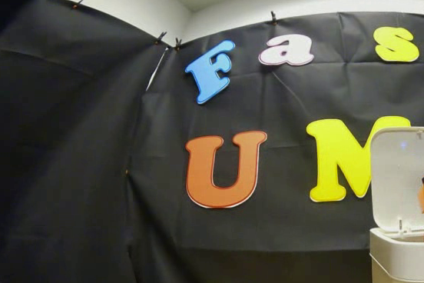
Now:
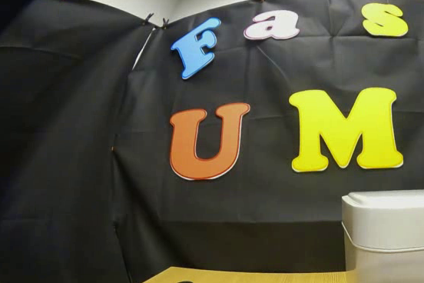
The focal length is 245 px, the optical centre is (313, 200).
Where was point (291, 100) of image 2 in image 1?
[308, 129]
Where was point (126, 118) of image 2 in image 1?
[140, 141]
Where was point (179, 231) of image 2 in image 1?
[195, 257]
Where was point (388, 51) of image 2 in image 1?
[400, 78]
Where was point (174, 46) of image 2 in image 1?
[188, 68]
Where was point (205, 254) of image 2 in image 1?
[223, 282]
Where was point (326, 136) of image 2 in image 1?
[343, 166]
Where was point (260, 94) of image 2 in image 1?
[276, 122]
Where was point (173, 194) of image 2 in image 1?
[190, 220]
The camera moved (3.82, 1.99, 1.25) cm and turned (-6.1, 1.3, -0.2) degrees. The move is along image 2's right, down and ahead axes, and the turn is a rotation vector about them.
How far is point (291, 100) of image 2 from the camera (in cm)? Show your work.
Match in image 1: (308, 129)
Lens distortion: too large to triangulate
Depth ≈ 71.5 cm
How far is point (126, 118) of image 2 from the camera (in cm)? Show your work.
Match in image 1: (140, 141)
Lens distortion: too large to triangulate
Depth ≈ 64.6 cm
